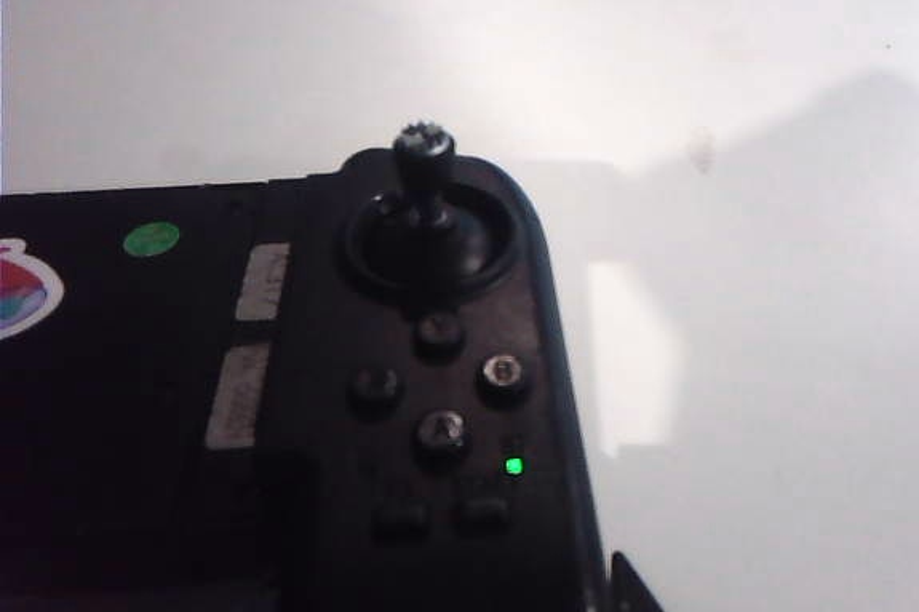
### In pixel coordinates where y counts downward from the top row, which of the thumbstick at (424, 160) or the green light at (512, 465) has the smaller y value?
the thumbstick

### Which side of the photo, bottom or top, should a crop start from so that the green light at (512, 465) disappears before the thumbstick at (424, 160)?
bottom

